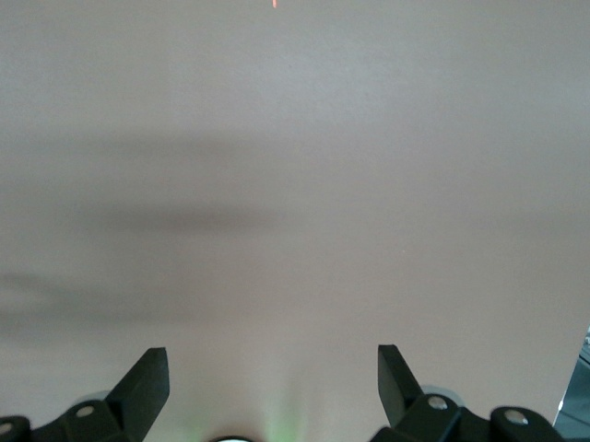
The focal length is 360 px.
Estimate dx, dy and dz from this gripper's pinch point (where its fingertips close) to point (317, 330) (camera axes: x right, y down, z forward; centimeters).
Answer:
(4.6, 12.8, 45.6)

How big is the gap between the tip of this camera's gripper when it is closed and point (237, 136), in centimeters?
39.7

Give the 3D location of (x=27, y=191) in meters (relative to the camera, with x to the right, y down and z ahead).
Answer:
(-0.388, -0.045, 0.507)

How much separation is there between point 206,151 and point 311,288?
0.901 ft

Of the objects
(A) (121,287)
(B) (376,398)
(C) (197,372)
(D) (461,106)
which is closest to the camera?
(D) (461,106)

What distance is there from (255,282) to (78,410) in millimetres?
482

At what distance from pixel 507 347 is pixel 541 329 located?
0.071 meters

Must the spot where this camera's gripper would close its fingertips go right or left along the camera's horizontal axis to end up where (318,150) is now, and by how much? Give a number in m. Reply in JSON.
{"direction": "right", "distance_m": 0.042}

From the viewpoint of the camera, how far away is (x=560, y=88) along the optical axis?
52.5 centimetres

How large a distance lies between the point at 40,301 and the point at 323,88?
0.547 meters

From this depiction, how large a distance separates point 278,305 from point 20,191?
1.376ft

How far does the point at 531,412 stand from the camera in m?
0.096

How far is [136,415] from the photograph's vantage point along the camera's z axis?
12.0cm

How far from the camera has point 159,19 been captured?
45.5cm

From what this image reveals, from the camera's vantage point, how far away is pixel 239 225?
549mm

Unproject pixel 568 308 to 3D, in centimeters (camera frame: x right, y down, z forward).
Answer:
(49.9, 15.8, 65.0)

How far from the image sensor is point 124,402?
0.113 meters

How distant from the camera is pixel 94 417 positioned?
0.328 feet

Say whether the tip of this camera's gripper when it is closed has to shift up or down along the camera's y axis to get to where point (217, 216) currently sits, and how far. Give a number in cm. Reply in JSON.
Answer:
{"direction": "up", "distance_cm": 6.8}

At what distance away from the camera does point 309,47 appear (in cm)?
48.0

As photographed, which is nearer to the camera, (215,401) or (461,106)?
(461,106)

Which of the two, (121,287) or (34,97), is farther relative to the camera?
(121,287)

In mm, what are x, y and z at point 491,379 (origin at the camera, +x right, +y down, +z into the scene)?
(379, 307, 688)

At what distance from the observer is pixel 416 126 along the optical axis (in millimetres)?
525

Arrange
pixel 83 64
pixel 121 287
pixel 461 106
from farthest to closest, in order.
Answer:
1. pixel 121 287
2. pixel 461 106
3. pixel 83 64

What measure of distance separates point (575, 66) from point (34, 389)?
1.006 metres
